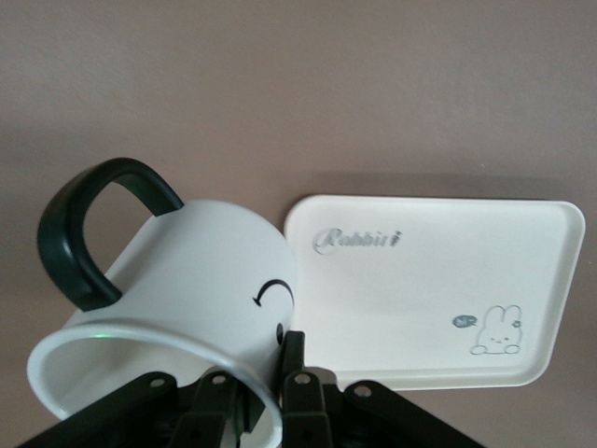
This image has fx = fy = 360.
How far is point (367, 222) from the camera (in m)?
0.354
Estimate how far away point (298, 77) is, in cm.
31.6
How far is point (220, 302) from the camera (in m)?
0.126
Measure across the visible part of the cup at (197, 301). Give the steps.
Physical size ≈ 8.8 cm
Endpoints: (61, 289), (292, 311)
Size in pixels = sqrt((292 - 61)^2 + (311 - 289)^2) = 232 px
